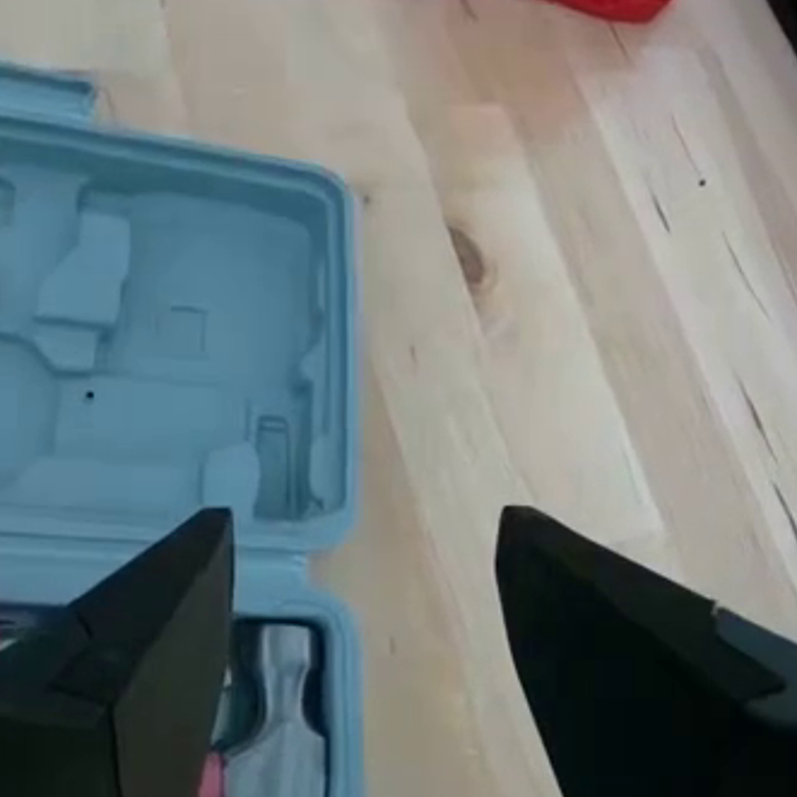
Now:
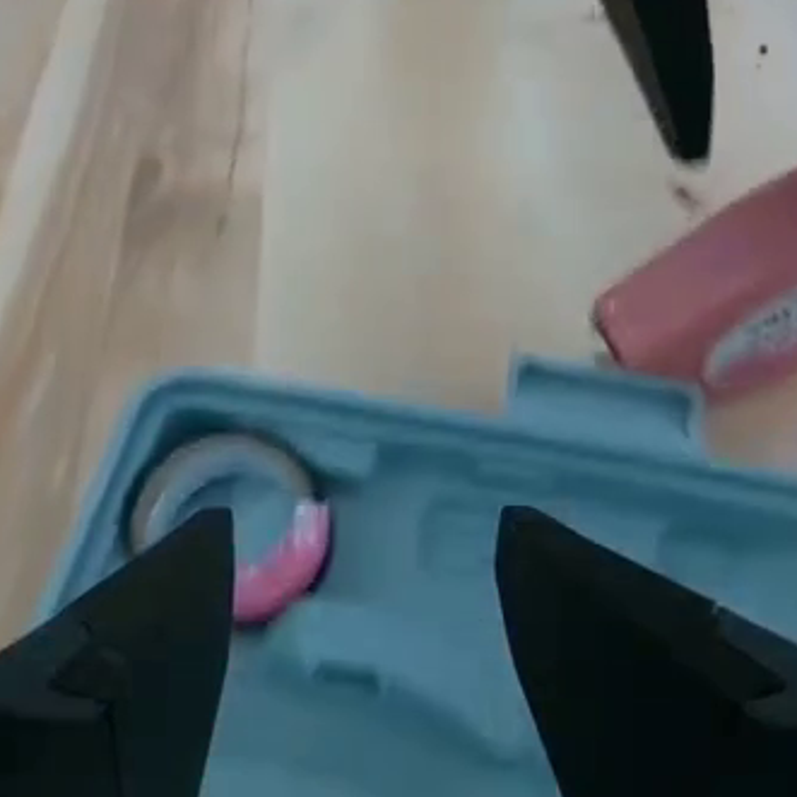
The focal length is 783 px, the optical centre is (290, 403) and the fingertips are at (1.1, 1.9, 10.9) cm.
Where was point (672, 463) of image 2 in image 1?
[79, 129]
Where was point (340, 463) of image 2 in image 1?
out of view
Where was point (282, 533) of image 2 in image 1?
out of view
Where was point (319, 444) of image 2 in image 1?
out of view
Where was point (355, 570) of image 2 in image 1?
out of view
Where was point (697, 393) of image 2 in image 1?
[97, 82]
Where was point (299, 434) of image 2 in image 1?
out of view
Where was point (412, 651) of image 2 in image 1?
out of view
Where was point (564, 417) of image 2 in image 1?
out of view
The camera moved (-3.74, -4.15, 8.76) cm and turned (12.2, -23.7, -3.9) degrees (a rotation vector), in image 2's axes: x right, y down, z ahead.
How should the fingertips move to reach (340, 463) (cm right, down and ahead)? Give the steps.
Same point in image 1: out of view, so can't triangulate
Estimated depth ~ 17.1 cm
Right of the camera = (x - centre x) * depth / focal length = (340 - 290) * 17.1 / 783 = 1.1 cm
Down from the camera = (y - centre y) * depth / focal length = (463 - 403) * 17.1 / 783 = 1.3 cm
From the fingertips = (right, down, depth) - fingertips = (1.1, 1.3, 17.1) - (1.1, 1.9, 10.9) = (0.0, -0.6, 6.2) cm
Between the fingers? no
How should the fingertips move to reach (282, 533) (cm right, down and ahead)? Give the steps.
Same point in image 1: out of view, so can't triangulate
Estimated depth ~ 16.4 cm
Right of the camera = (x - centre x) * depth / focal length = (282 - 290) * 16.4 / 783 = -0.2 cm
Down from the camera = (y - centre y) * depth / focal length = (533 - 403) * 16.4 / 783 = 2.7 cm
From the fingertips = (right, down, depth) - fingertips = (-0.2, 2.7, 16.4) - (1.1, 1.9, 10.9) = (-1.3, 0.8, 5.5) cm
Between the fingers? no
